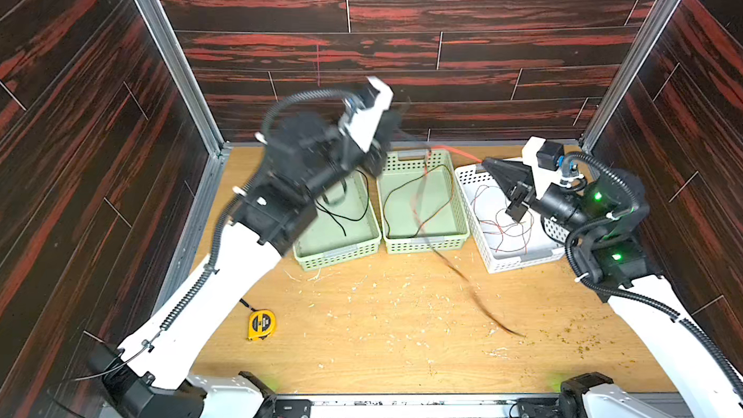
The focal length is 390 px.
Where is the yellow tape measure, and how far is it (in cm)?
(261, 323), 85.9 cm
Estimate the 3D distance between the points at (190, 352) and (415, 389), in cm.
50.9
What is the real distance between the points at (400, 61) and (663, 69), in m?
0.62
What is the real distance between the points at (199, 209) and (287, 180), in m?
0.77
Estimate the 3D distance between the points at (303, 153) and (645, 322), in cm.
46.4
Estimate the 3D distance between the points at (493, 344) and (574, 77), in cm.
74.2
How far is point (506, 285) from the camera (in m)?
0.93
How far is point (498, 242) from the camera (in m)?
1.00
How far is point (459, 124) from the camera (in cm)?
121.3
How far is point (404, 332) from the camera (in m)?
0.86
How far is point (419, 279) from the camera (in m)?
0.94
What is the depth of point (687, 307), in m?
0.84
